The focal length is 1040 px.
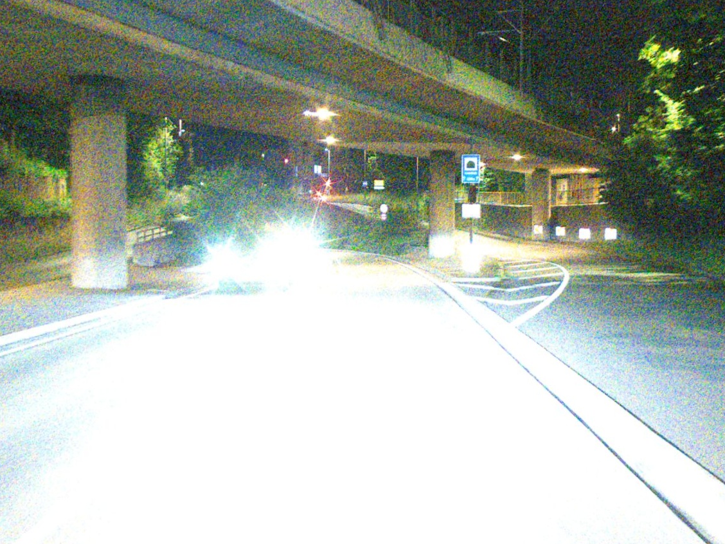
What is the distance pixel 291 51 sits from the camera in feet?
87.9

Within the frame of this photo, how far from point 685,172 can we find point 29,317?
25.4 m

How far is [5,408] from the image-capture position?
365 inches

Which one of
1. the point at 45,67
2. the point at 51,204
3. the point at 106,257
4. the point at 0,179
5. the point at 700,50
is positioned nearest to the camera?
the point at 45,67

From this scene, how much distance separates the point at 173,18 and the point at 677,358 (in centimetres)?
1351

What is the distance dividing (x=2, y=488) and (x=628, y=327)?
11.5m

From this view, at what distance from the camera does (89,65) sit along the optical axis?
23.8 m

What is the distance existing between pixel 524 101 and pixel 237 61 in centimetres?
2291

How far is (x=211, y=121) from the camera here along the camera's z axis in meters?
38.6

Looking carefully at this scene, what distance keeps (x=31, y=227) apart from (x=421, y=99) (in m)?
19.1

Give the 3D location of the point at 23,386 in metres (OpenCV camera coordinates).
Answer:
(-3.37, 1.08, 10.59)

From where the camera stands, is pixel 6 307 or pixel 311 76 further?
pixel 311 76

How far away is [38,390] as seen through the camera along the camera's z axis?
10.4 meters

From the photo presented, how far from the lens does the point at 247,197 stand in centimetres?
4547

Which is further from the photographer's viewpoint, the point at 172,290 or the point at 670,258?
the point at 670,258

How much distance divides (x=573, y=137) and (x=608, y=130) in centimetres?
503

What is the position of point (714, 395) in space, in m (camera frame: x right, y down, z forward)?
(3.35, 1.12, 9.75)

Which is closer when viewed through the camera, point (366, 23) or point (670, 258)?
point (366, 23)

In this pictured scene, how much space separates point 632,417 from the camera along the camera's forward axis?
28.1ft

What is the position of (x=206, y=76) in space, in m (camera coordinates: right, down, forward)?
(-3.77, -4.53, 25.29)

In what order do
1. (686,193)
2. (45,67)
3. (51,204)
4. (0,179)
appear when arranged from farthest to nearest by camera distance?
(51,204), (0,179), (686,193), (45,67)

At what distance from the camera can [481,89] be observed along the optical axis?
38.9 meters

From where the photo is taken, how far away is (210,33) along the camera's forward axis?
23.3m
